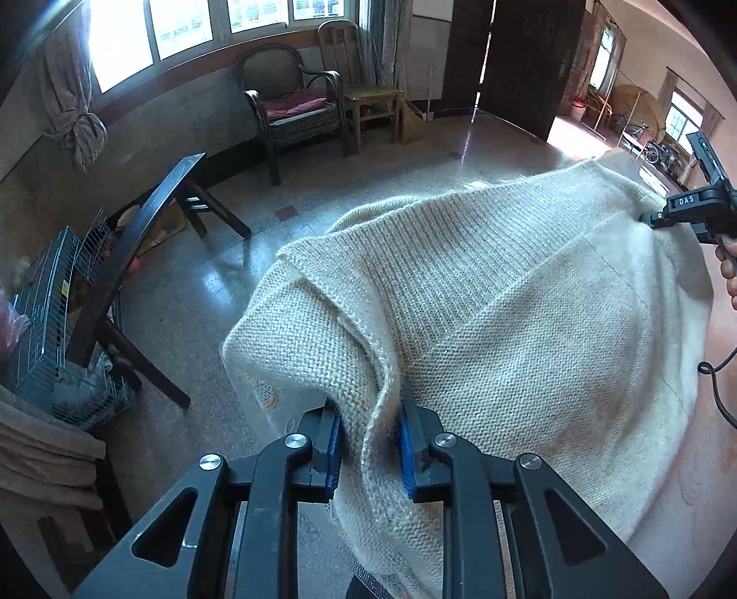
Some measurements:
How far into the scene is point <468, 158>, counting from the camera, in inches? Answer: 71.7in
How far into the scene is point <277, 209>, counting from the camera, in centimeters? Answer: 145.7cm
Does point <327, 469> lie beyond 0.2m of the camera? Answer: No
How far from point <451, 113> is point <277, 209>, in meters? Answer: 2.210m
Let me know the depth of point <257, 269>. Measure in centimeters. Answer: 123.8cm
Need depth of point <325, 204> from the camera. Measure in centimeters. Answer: 146.6cm
